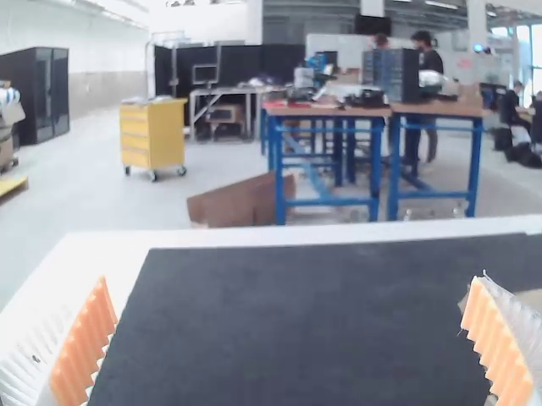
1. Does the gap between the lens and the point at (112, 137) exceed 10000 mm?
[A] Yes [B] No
B
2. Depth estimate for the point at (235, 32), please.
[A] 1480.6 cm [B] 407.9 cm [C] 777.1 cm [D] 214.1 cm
C
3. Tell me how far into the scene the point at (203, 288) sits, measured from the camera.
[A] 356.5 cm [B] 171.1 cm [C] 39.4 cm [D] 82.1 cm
D
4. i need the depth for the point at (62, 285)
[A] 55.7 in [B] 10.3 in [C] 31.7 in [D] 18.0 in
C
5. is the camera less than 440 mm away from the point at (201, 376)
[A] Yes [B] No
B
